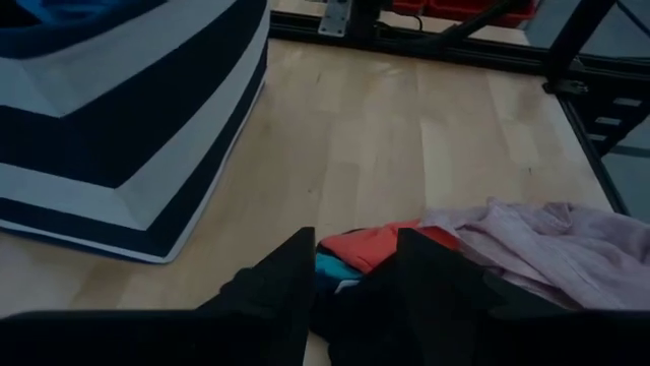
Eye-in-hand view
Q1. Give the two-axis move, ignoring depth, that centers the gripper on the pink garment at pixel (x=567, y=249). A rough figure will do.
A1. 20cm to the right, 10cm down

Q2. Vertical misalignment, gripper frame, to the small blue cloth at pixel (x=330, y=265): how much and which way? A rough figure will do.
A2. 12cm down

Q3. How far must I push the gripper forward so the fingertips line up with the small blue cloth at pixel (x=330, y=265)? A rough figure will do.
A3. 17cm

